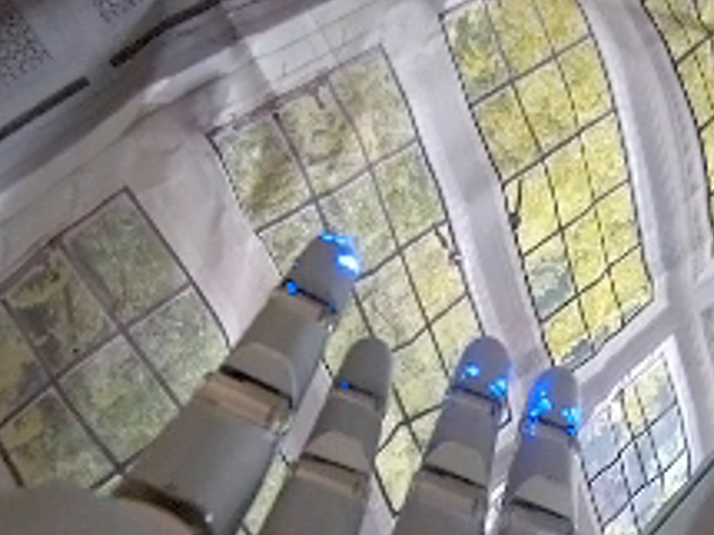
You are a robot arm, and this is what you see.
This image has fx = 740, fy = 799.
Q1. Find which of the spot at pixel (154, 134) and the spot at pixel (400, 323) lies farther from the camera.
A1. spot at pixel (400, 323)

Q2. Is it the spot at pixel (154, 164) or the spot at pixel (582, 247) that's closer to the camera?
A2. spot at pixel (154, 164)

Q3. Give the depth of the spot at pixel (121, 323) relative to the camera. (in inches) A rough figure will do. Leave out the unit.
A3. 21

Q4. What depth does the camera see the spot at pixel (97, 28) at? (in inches) A rough figure will do. Leave out the unit.
A4. 22

Q5. In this picture, how far from the camera is the spot at pixel (645, 107)? (in inches) A rough figure will do. Leave out the unit.
A5. 30

